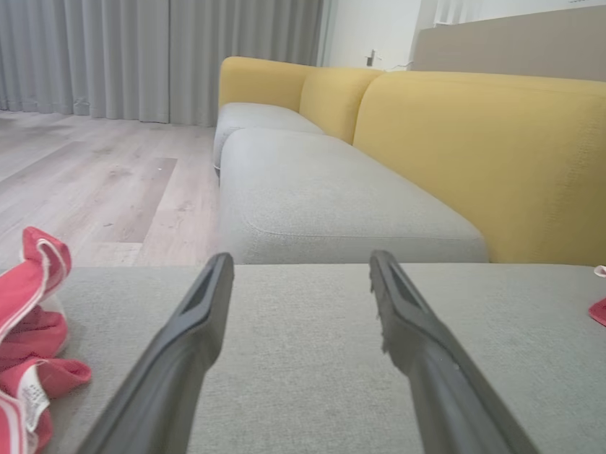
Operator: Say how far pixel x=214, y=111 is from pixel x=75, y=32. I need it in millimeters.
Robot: Roughly 1372mm in a straight line.
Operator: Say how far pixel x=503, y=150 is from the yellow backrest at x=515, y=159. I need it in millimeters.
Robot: Roughly 41mm in a straight line.
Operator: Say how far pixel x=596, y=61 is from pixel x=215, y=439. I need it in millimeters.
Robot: Roughly 1246mm in a straight line.
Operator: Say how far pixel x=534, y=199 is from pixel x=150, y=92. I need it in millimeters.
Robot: Roughly 3564mm in a straight line.
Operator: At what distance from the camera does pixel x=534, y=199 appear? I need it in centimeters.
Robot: It's about 73.7cm away.
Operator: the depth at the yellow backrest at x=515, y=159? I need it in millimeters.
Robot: About 787mm from the camera.
